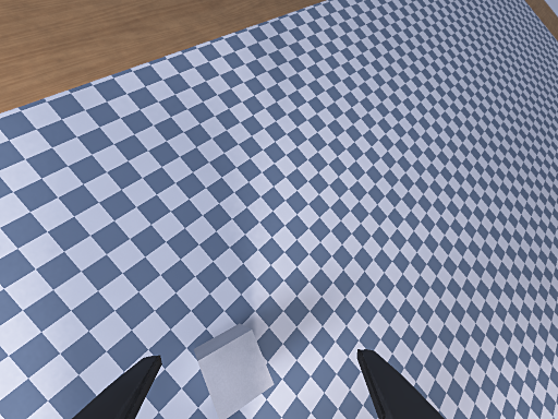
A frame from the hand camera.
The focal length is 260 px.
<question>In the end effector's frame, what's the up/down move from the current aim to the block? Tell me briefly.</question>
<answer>Target offset 2.4 centimeters down.</answer>
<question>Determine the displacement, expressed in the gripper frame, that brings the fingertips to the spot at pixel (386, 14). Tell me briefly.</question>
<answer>Move 15.4 centimeters right, 24.2 centimeters up and 31.0 centimeters forward.</answer>
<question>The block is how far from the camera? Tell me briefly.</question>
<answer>Maybe 13.2 centimeters.</answer>
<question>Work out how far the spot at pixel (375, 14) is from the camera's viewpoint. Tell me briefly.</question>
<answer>Looks like 33.2 centimeters.</answer>
